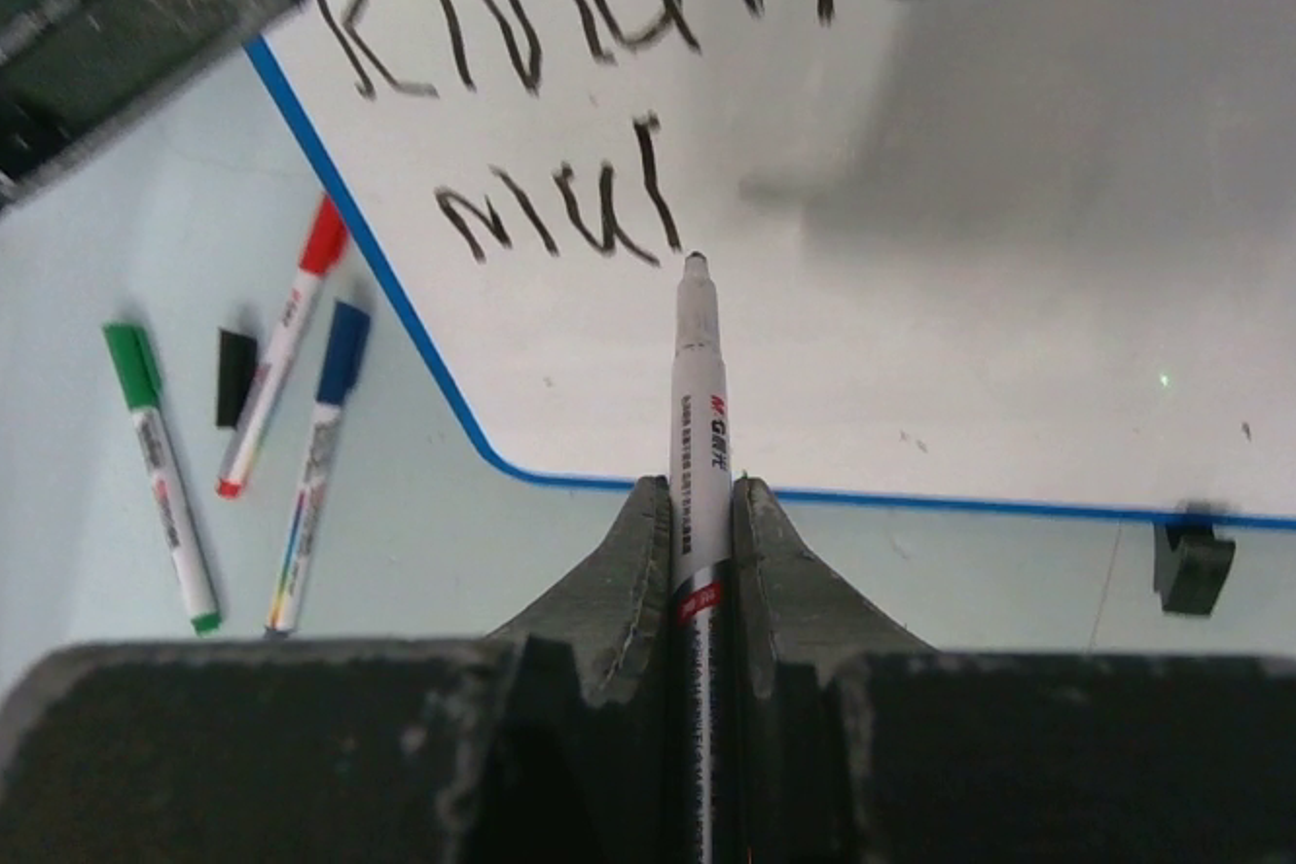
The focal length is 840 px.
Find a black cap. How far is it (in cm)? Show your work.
Pixel: (236, 374)
Edge pixels: (234, 429), (239, 334)
Apparent span = √((239 - 234)² + (429 - 334)²) = 95 px
Real span ≈ 4.0 cm
Distance = focal length · real span / apparent span = 840 · 4.0 / 95 = 35.4 cm
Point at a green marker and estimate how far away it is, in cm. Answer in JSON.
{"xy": [158, 475], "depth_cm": 35.0}
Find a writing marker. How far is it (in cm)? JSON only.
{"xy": [697, 397], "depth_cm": 14.5}
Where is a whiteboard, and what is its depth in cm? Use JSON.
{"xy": [1047, 281], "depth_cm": 18.7}
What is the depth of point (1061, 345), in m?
0.200
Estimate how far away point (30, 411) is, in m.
0.379
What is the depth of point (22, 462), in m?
0.378
